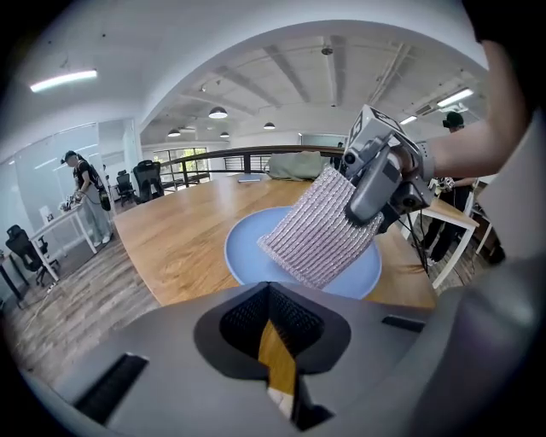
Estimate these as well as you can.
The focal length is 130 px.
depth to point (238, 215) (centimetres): 35.5
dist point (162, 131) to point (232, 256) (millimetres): 6399
